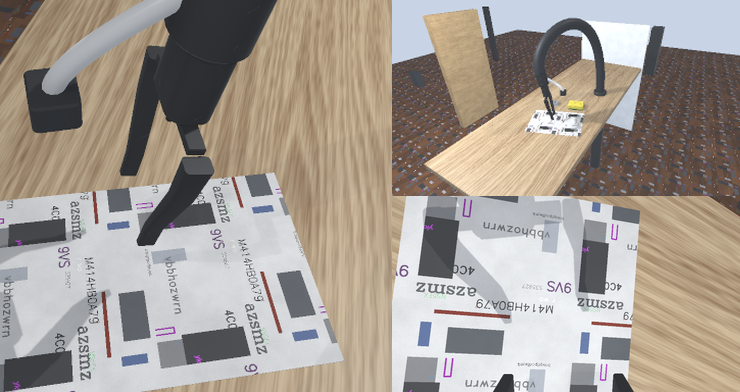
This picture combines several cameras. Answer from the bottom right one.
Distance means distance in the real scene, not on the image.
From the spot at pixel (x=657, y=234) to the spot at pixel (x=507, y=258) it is 6.0 inches.
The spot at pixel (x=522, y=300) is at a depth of 6.8 inches.
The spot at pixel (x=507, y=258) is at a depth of 6.8 inches.
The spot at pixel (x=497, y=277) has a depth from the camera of 6.7 inches.
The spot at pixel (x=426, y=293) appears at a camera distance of 6.3 inches.
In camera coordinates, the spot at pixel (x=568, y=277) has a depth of 7.1 inches.
